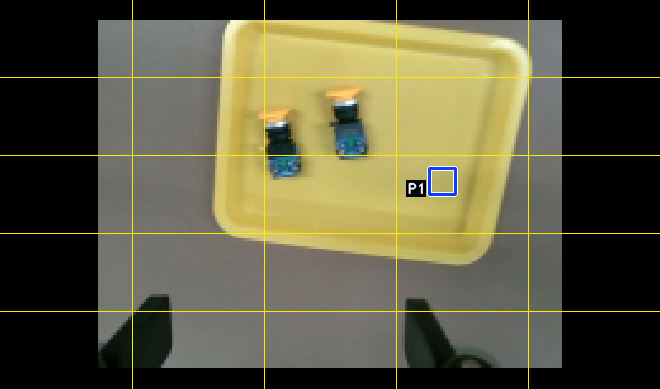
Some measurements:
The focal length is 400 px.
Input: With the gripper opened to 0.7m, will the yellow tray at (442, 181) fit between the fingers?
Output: Yes
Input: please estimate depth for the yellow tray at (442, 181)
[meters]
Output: 0.489
